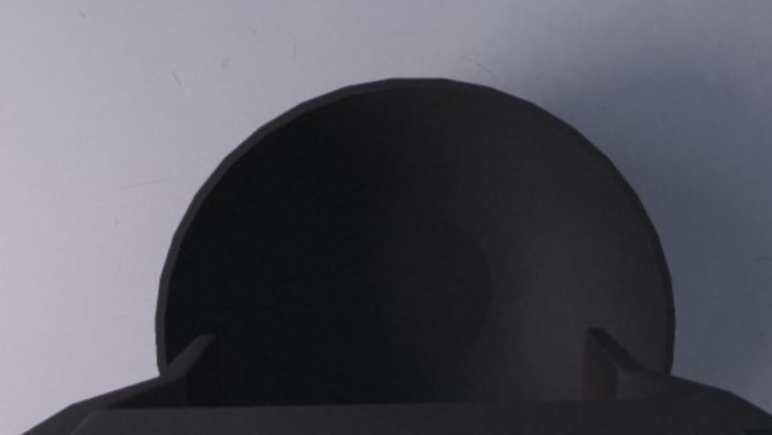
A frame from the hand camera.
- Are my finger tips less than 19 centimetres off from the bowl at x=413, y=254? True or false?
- True
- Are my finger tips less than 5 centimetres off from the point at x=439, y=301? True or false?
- False
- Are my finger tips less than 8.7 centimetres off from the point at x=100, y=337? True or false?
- False
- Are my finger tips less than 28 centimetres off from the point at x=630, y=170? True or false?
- True
